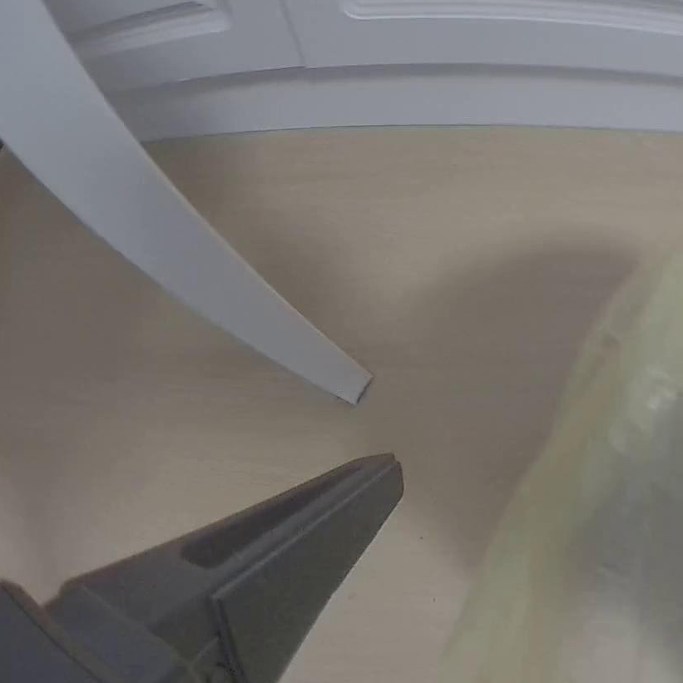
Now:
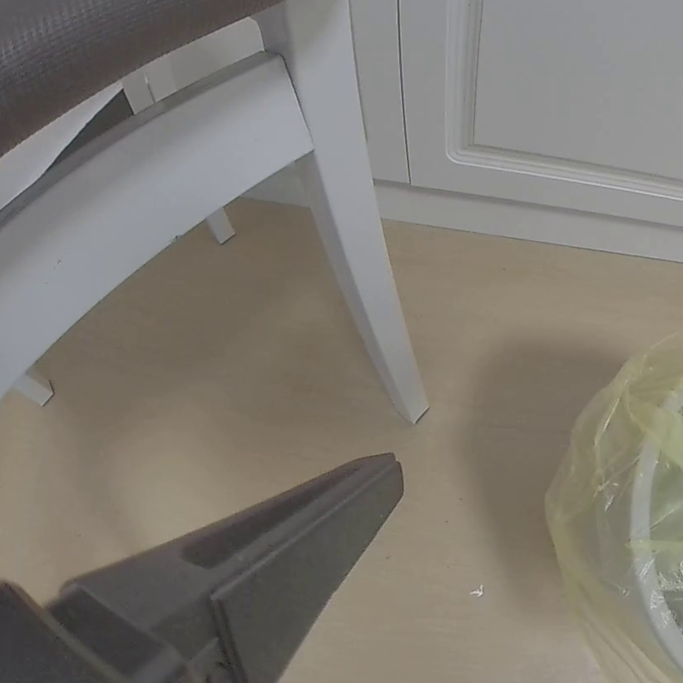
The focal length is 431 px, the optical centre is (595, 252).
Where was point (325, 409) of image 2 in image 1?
[237, 402]
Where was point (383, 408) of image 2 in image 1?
[310, 388]
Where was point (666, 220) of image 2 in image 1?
[671, 70]
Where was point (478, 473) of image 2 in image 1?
[454, 462]
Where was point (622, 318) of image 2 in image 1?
[626, 212]
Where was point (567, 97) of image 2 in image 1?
out of view
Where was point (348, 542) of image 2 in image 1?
on the gripper
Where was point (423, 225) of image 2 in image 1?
[341, 128]
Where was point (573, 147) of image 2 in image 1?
out of view
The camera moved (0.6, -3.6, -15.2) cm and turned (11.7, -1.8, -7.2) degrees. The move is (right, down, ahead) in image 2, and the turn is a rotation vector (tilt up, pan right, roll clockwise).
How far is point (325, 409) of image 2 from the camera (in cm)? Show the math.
Match in image 1: (237, 402)
Lens distortion: too large to triangulate
Depth by eye ≈ 39.0 cm
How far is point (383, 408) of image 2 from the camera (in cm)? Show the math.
Match in image 1: (310, 388)
Lens distortion: too large to triangulate
Depth by eye ≈ 40.8 cm
